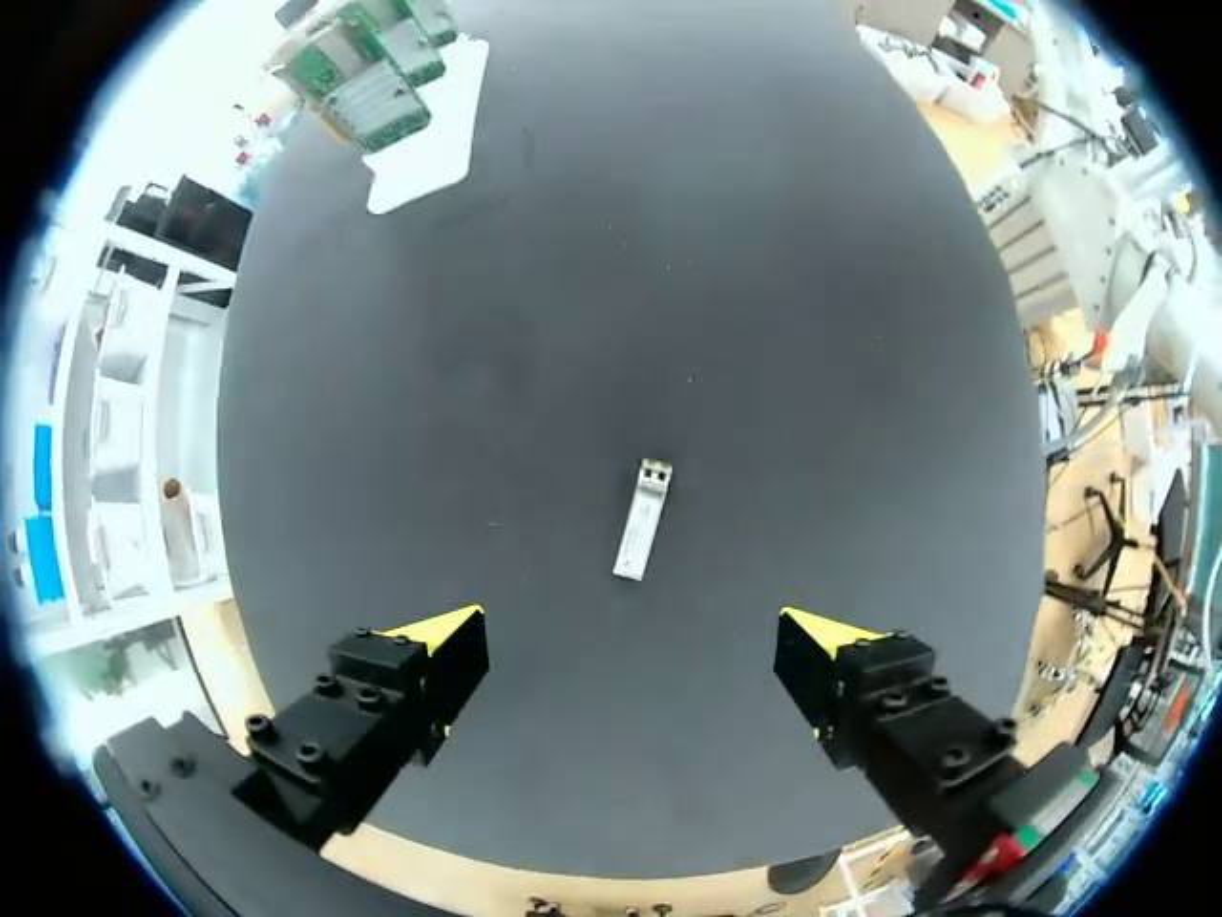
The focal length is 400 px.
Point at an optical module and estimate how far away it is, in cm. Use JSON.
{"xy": [644, 518], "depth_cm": 18.3}
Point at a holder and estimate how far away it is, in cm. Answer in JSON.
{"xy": [424, 170], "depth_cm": 20.4}
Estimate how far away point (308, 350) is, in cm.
21.1
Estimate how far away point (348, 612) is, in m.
0.204
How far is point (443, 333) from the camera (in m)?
0.201
